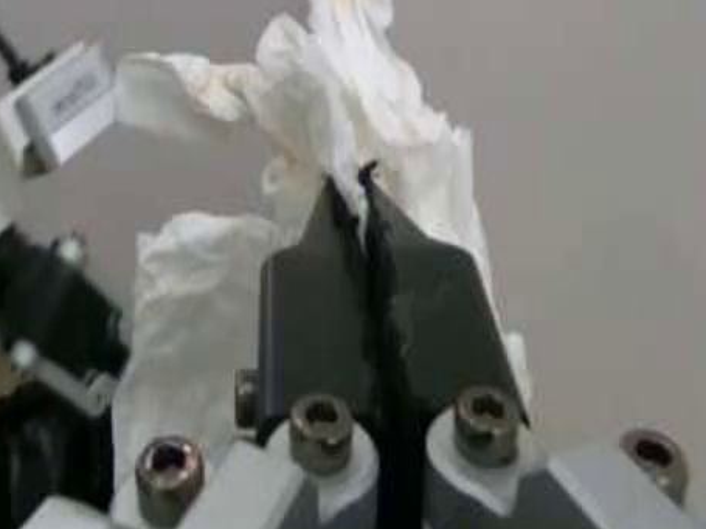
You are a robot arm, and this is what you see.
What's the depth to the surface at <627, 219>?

I'd estimate 771 mm.

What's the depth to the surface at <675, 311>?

I'd estimate 747 mm.

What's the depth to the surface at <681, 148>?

I'd estimate 728 mm.

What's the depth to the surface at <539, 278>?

I'd estimate 845 mm.

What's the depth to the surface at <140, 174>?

I'd estimate 955 mm.

